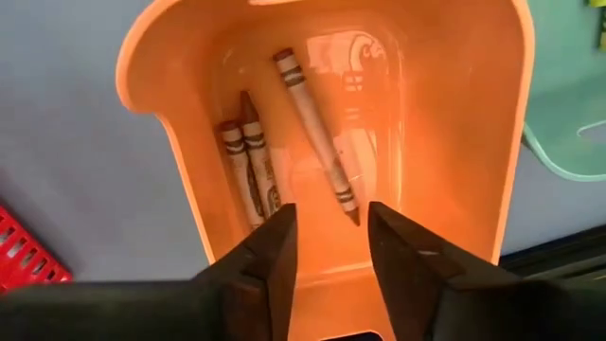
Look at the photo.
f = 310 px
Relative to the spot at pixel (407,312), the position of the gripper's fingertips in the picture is higher.
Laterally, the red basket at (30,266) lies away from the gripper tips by 5.4 inches to the left.
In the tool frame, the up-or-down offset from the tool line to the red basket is 1.4 inches down.
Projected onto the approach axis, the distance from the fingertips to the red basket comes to 0.8 inches.
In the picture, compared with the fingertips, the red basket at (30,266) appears lower.
